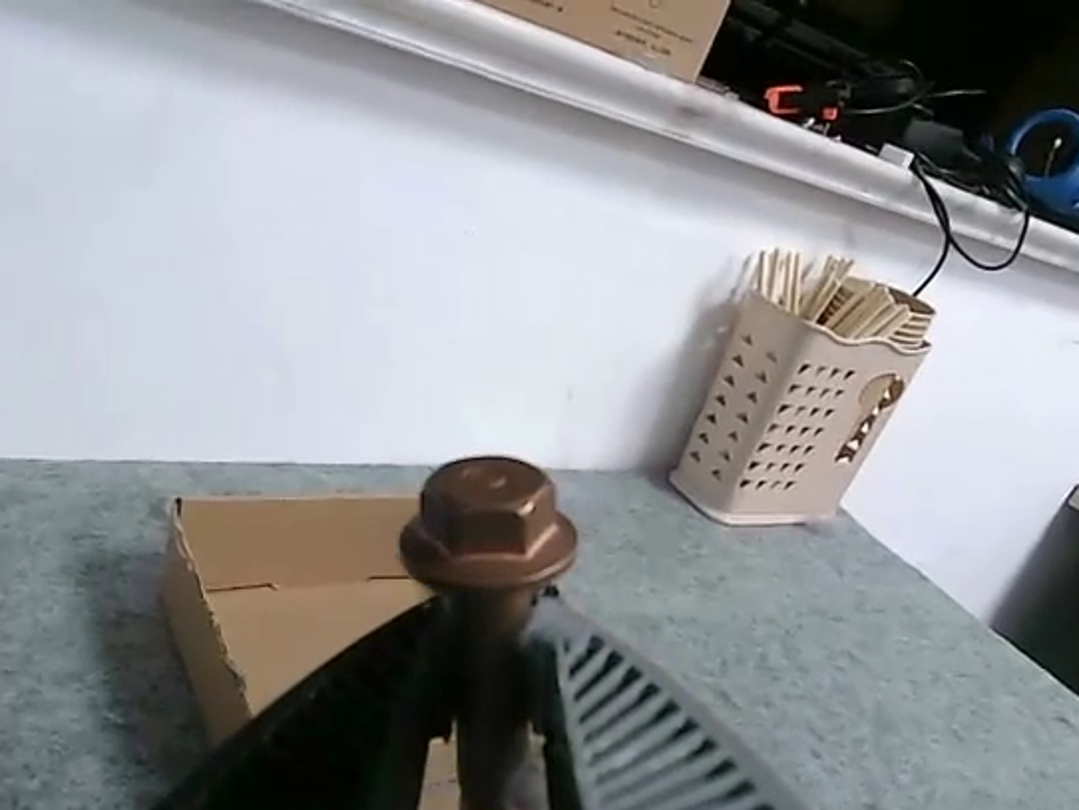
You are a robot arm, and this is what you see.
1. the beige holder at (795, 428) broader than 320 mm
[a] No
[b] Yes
a
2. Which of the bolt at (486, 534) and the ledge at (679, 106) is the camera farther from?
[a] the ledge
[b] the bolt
a
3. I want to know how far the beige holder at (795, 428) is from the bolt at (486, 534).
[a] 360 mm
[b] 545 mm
b
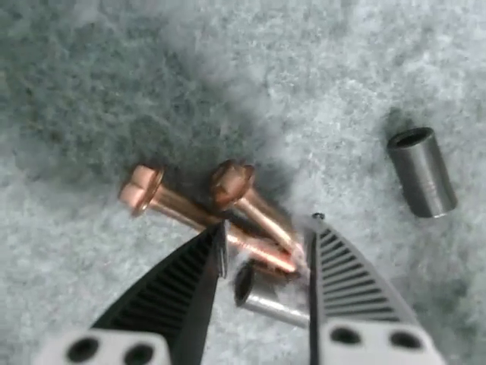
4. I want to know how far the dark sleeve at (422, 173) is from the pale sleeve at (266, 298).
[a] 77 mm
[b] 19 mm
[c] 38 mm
a
